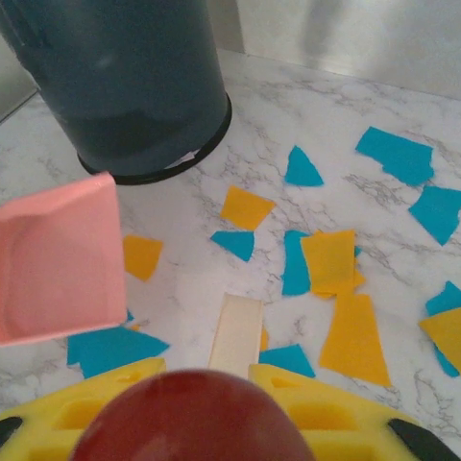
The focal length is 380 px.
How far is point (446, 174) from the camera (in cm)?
39.9
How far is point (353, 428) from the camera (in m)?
0.064
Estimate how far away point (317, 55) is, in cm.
52.4
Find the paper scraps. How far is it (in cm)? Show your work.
Position in the image: (355, 331)
Edges: (353, 376), (372, 305)
Apparent size = sqrt((372 - 353)^2 + (376 - 305)^2) = 73 px
Physical size: about 6.5 cm
Distance = focal length * physical size / apparent size = 380 * 6.5 / 73 = 33.8 cm
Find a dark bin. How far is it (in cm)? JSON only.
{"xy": [119, 86], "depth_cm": 37.8}
